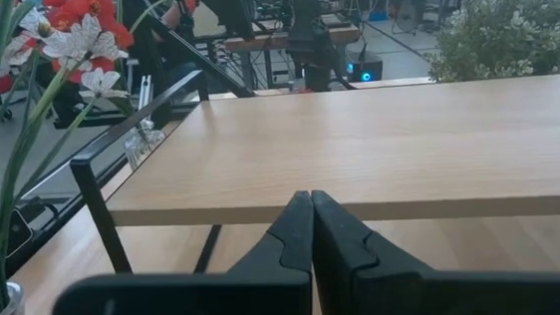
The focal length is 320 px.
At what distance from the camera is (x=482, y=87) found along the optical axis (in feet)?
0.952

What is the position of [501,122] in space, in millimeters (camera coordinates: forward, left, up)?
(219, -153, 24)

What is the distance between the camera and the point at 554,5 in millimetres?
366

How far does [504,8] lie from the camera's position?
38.4 cm

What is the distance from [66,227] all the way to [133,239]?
115 millimetres

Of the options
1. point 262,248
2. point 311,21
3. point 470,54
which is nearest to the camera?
point 262,248

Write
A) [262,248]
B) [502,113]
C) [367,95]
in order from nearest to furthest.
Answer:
[262,248]
[502,113]
[367,95]

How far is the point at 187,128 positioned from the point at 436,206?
0.197 meters

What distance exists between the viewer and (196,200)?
17.7 cm

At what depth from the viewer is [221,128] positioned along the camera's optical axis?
0.262 meters

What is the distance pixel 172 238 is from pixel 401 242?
25.5 centimetres

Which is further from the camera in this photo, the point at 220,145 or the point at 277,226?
the point at 220,145

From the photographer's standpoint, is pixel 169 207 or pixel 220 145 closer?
pixel 169 207

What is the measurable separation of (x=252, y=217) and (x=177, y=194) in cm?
4.7

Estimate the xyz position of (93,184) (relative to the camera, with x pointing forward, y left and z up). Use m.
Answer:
(0.172, 0.100, -0.015)

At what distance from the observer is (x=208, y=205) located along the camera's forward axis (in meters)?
0.171

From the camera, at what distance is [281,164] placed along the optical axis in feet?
0.657

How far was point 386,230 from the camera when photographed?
0.352 metres

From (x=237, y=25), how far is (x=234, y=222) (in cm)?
35.2

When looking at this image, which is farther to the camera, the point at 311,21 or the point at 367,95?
the point at 311,21

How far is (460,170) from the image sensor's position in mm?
173

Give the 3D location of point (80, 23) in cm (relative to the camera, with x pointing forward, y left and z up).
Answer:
(17.5, 11.0, 7.4)

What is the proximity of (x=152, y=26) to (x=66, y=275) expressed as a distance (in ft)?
1.669
